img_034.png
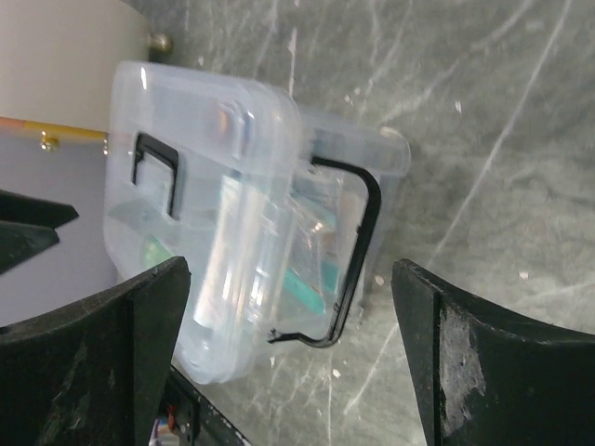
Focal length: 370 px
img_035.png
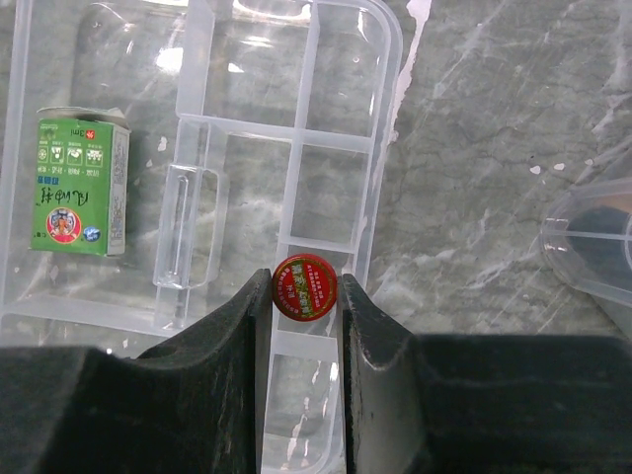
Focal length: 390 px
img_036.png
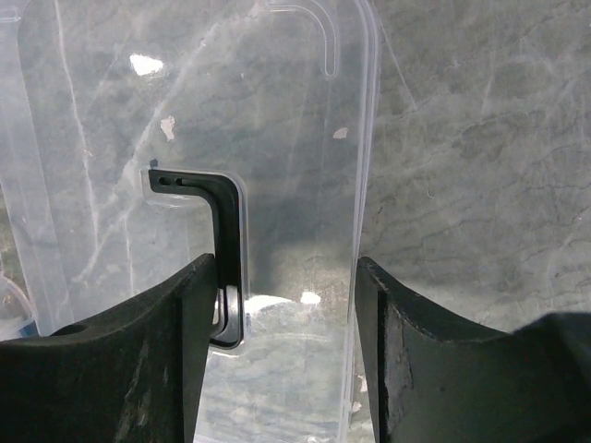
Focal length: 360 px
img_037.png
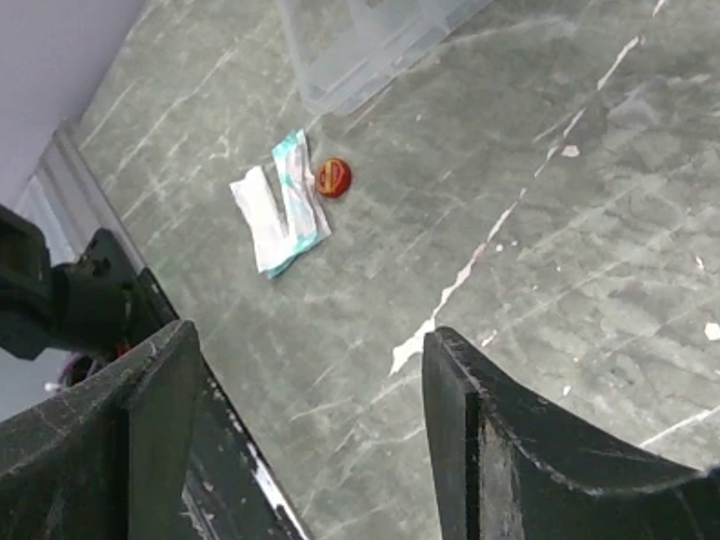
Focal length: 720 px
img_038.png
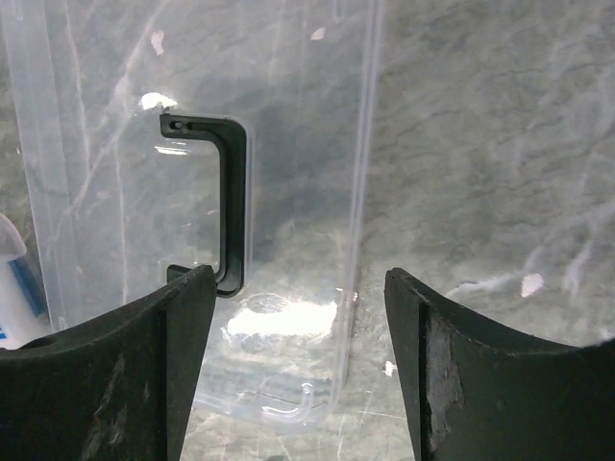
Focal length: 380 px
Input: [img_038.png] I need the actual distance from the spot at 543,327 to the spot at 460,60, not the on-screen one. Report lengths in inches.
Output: 4.5 in
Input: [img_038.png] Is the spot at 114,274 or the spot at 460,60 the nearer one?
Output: the spot at 460,60
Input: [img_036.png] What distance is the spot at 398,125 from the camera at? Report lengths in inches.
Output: 5.2 in
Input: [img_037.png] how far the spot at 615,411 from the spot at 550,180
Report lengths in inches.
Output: 4.7 in
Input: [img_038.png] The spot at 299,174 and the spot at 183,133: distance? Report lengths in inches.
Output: 2.1 in
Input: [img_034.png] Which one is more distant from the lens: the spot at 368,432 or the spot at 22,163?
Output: the spot at 22,163
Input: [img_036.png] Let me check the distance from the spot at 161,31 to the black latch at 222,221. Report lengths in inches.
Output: 3.2 in
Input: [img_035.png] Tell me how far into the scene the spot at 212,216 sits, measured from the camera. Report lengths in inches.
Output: 7.2 in
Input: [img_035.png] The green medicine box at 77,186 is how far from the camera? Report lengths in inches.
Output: 6.4 in
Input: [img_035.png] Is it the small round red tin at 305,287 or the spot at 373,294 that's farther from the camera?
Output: the spot at 373,294
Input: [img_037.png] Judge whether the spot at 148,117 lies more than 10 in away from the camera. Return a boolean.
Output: true
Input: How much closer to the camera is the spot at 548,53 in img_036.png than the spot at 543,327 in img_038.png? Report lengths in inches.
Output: 1.7 in
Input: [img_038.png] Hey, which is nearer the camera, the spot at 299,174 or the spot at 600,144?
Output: the spot at 600,144
